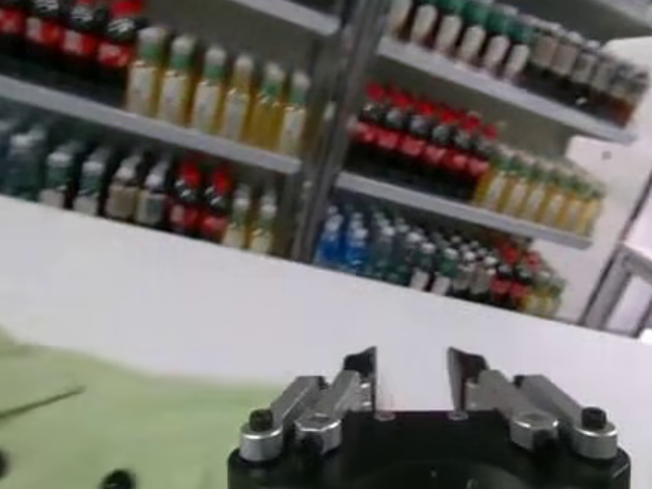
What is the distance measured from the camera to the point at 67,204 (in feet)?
4.291

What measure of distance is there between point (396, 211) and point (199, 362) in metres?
1.352

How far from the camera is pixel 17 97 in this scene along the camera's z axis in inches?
46.57

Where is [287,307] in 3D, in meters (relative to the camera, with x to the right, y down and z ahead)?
(-0.033, 0.057, 0.463)

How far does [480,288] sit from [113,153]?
1.130 m

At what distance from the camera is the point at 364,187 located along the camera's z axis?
1.364 metres

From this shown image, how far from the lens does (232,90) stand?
126.3 cm

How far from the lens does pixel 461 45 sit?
132.9cm

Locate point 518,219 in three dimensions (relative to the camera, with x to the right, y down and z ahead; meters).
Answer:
(0.590, -0.077, 1.488)

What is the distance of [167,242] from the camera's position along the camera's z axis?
50.8 centimetres

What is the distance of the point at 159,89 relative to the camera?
4.102 feet

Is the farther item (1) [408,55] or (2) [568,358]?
(1) [408,55]

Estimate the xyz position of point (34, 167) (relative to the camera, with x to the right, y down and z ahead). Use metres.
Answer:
(-0.679, -0.181, 1.255)

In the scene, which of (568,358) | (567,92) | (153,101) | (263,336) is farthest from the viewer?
(567,92)

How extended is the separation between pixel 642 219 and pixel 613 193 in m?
0.906

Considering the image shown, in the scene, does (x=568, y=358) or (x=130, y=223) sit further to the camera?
(x=130, y=223)

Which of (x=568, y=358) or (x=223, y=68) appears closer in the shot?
(x=568, y=358)

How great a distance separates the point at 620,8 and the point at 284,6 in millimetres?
974

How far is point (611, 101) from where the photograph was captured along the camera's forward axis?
1449mm

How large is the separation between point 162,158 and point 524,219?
108.4 cm

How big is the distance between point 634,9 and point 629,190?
53.2 cm

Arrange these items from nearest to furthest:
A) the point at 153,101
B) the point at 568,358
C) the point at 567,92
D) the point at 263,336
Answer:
1. the point at 263,336
2. the point at 568,358
3. the point at 153,101
4. the point at 567,92

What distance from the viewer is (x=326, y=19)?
4.033 feet
